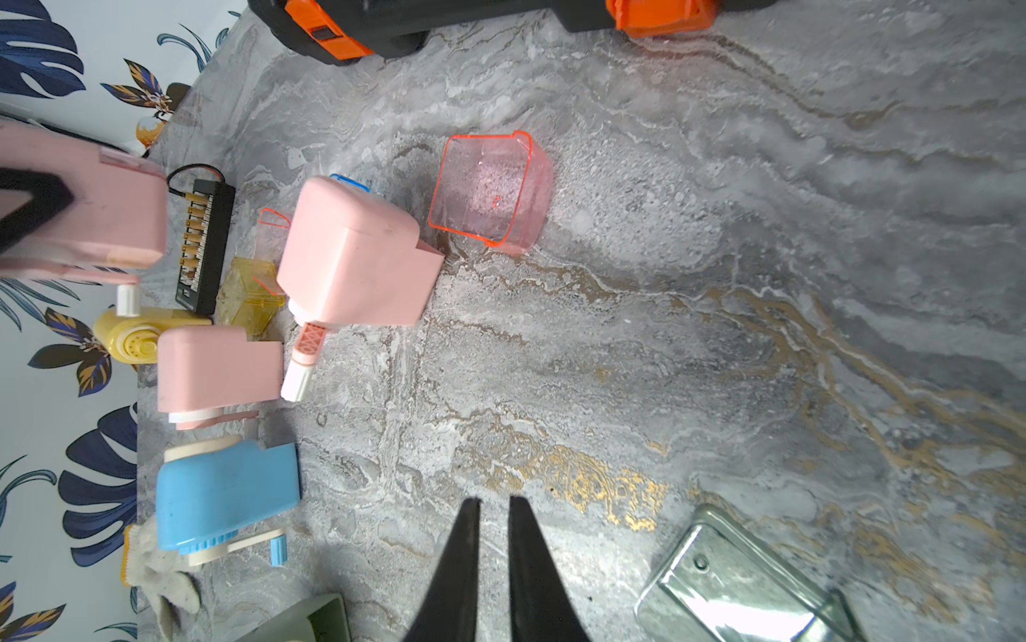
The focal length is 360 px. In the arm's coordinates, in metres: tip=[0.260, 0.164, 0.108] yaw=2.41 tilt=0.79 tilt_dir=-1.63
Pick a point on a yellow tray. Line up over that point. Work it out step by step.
Yellow tray: at (250, 295)
Going straight down, the gripper lands at: (605, 447)
Gap right in the picture ≈ -0.304 m
Gap up in the picture ≈ 0.092 m
Picture right, in the arm's axes = (cos(yaw), sin(yaw)) = (cos(2.41), sin(2.41)) = (-0.744, 0.668)
Picture up, in the arm's axes = (-sin(yaw), cos(yaw)) = (-0.668, -0.744)
Move = gap right × picture right + gap up × picture up = -0.304 × (-0.744, 0.668) + 0.092 × (-0.668, -0.744) = (0.165, -0.272) m
Target = tip + move = (0.260, 0.164) + (0.165, -0.272) = (0.425, -0.108) m
Distance to move = √(0.165² + (-0.272)²) = 0.318 m
Lined up before moving (within 0.02 m)? 0.318 ≥ 0.02, so no
